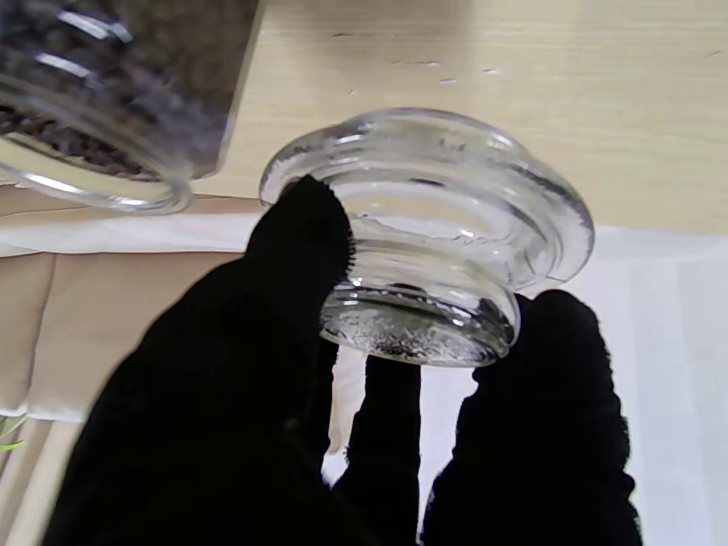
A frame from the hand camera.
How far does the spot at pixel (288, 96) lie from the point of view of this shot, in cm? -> About 32.6 cm from the camera.
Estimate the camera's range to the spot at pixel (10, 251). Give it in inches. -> That's 23.7 in.
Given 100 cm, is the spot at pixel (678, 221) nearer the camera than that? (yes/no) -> Yes.
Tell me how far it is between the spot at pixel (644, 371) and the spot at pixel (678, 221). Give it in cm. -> About 15.0 cm apart.
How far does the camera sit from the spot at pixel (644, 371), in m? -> 0.369 m.
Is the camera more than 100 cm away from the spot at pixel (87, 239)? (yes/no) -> No.
